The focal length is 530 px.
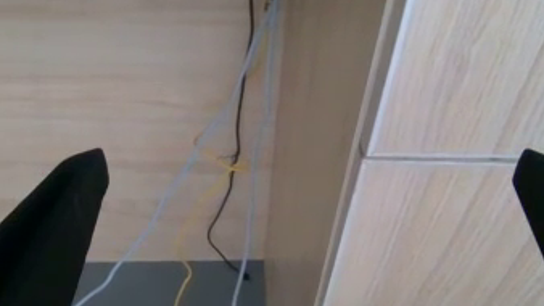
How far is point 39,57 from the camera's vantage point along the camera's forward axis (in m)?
0.851

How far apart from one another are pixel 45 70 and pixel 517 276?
75.9cm

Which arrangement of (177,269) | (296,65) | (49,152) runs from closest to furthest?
(296,65), (49,152), (177,269)

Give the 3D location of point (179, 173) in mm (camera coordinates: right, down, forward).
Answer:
(-185, 43, 1040)

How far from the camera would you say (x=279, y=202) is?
843 mm

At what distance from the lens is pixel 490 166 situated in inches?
15.70

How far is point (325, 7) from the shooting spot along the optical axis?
49.5 cm

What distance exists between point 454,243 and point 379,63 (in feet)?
0.640

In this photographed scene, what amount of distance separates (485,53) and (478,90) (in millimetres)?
31

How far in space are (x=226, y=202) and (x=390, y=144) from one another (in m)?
0.737

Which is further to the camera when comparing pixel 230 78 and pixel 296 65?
pixel 230 78

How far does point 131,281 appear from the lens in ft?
3.917

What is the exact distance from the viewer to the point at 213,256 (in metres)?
1.233

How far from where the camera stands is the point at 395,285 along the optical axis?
485 mm

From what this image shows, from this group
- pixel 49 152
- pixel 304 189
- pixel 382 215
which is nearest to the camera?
pixel 382 215

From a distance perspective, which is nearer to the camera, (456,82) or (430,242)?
(456,82)

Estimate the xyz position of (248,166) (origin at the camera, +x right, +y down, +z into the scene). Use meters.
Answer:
(-0.047, 0.030, 1.026)

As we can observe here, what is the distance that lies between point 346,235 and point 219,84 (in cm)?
52.2

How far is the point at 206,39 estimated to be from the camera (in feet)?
2.752

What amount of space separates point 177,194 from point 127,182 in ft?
0.337

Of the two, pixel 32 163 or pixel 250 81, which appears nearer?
pixel 250 81

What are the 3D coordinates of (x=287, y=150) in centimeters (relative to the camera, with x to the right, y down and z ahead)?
(2.2, -0.1, 76.3)

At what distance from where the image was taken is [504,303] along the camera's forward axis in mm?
519
